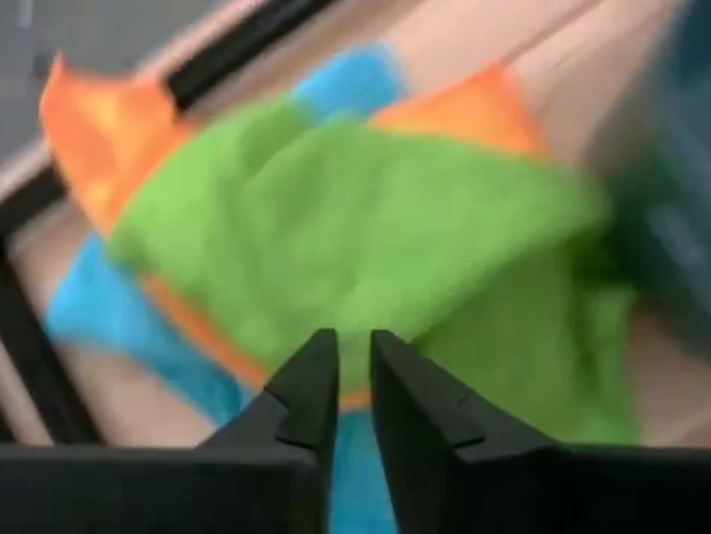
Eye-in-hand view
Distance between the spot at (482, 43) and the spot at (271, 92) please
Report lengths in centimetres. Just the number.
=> 13.2
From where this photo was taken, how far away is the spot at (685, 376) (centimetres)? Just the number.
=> 27.8
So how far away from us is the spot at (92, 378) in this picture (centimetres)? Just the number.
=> 30.5
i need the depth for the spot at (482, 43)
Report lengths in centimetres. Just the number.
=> 29.5
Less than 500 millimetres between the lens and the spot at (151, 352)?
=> yes
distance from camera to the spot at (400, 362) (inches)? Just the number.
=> 3.4
